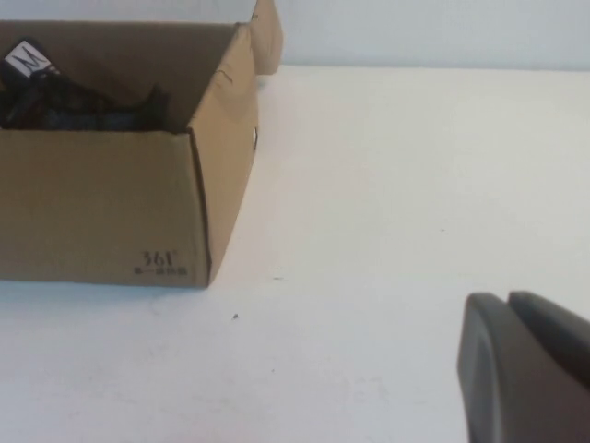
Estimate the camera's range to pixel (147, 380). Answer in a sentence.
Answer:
Measured from the camera, pixel (147, 380) is 330 mm away.
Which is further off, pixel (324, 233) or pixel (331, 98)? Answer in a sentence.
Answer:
Between pixel (324, 233) and pixel (331, 98), the object deeper in the scene is pixel (331, 98).
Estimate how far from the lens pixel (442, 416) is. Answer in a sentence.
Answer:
The distance from the camera to pixel (442, 416) is 312 mm.
